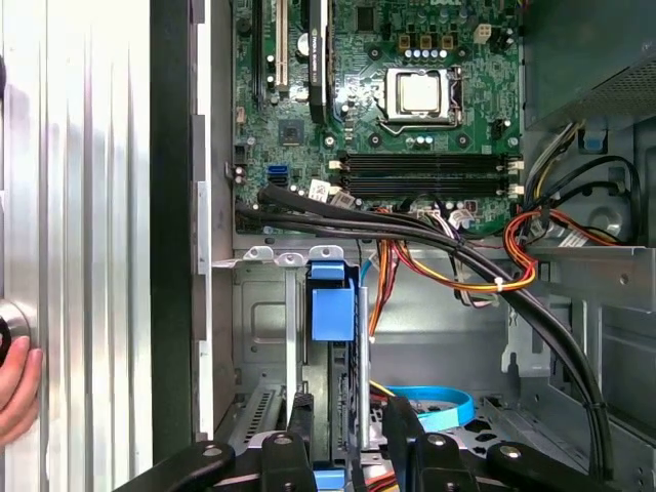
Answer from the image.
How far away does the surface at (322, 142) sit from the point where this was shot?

34.1 centimetres

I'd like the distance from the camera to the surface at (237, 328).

35.3 centimetres

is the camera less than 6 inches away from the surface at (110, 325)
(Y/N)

N

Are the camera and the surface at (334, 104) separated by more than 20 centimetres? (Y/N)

Y

